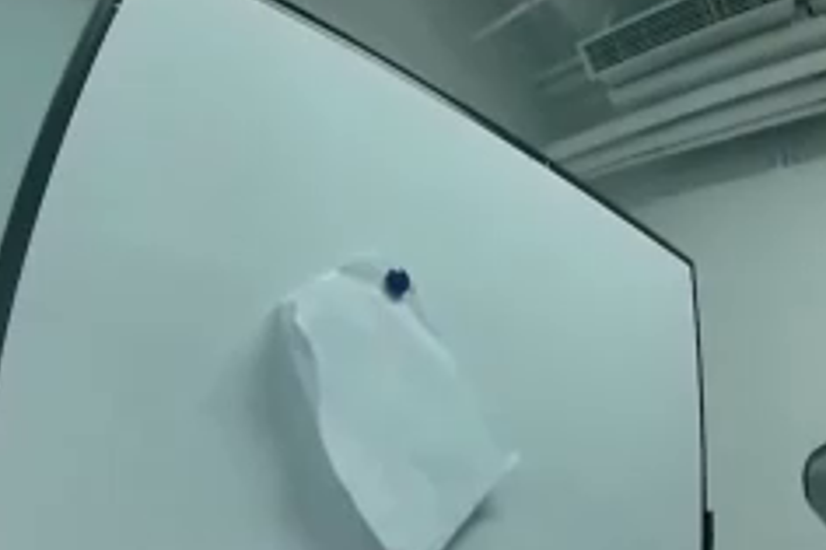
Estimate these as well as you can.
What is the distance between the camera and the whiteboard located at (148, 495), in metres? I'd say 0.363 metres.
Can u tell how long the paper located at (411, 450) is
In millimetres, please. Best guess, 297 millimetres.
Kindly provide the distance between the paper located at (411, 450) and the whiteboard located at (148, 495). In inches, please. Around 9.7 inches.
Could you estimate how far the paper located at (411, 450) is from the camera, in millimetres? 518 millimetres.
